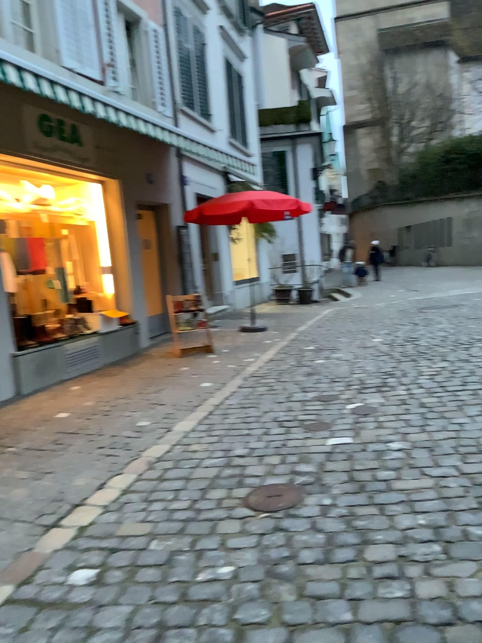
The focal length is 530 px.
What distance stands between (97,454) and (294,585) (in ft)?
6.41

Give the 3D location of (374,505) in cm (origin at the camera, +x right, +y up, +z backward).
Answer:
(64, -91, -254)

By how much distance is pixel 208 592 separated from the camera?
2.04 m

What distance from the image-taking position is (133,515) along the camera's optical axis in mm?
2750

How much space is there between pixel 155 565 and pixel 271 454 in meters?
1.21

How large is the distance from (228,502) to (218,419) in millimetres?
1362

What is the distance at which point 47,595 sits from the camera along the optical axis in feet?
7.12

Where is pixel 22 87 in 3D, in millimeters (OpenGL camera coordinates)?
(-1462, 1524, -3594)

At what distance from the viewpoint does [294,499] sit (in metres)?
2.70

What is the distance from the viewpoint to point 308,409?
164 inches

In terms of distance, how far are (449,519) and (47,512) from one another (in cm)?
201

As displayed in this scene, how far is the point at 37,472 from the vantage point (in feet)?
11.0

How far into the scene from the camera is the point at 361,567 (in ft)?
6.78

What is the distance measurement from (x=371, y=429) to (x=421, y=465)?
0.65 meters

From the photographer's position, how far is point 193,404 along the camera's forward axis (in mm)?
4539

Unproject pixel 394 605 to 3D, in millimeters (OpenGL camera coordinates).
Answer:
(530, -999, -1836)

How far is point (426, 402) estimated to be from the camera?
3.97m
